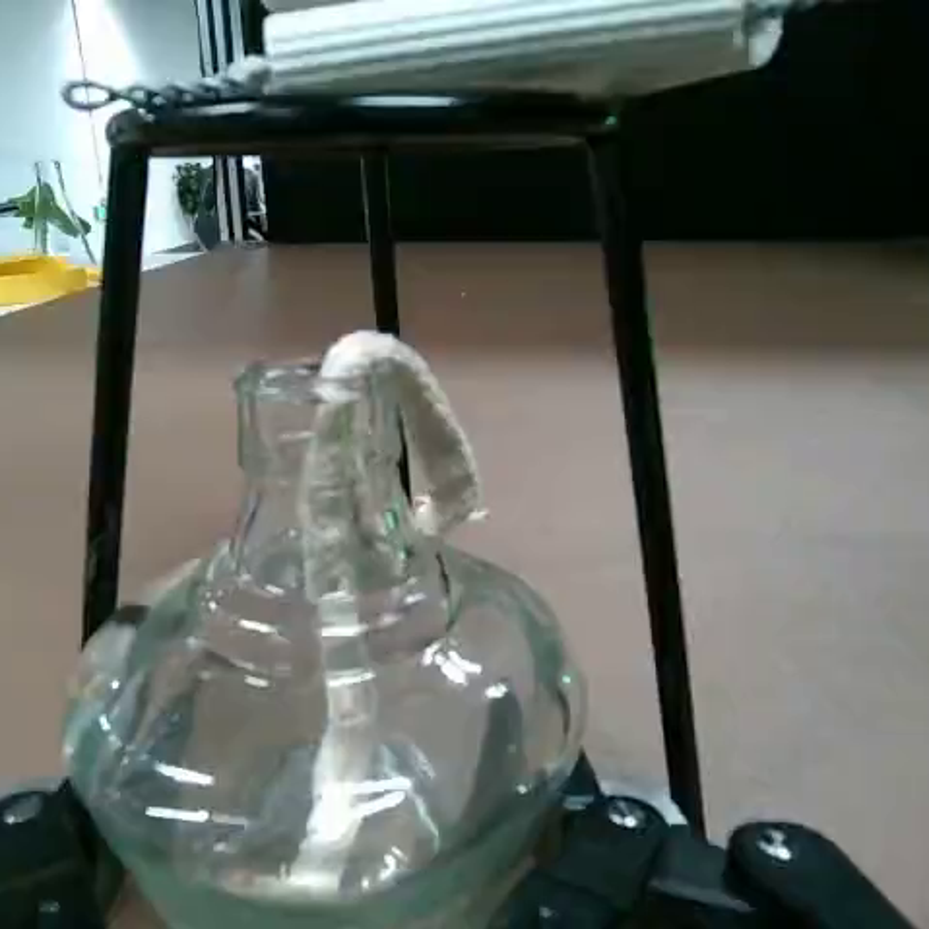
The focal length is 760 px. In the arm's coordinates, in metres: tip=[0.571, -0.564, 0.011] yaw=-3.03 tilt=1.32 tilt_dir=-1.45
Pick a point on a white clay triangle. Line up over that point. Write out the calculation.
White clay triangle: at (499, 39)
Where the gripper would land: (351, 771)
Offset right in the image ≈ 0.026 m
Offset up in the image ≈ -0.024 m, ignoring height (the point only appears above the landing spot because of the viewpoint)
Image right, in the arm's axes = (cos(yaw), sin(yaw)) = (cos(-3.03), sin(-3.03)) = (-0.994, -0.111)
Image up, in the arm's axes = (-sin(yaw), cos(yaw)) = (0.111, -0.994)
Move = offset right · image right + offset up · image up = 0.026 · (-0.994, -0.111) + (-0.024) · (0.111, -0.994) = (-0.029, 0.021) m
Goal = tip + move = (0.571, -0.564) + (-0.029, 0.021) = (0.542, -0.543) m
Length of the move = √((-0.029)² + 0.021²) = 0.036 m
Lined up to begin with (within 0.02 m)? 0.036 ≥ 0.02, so no
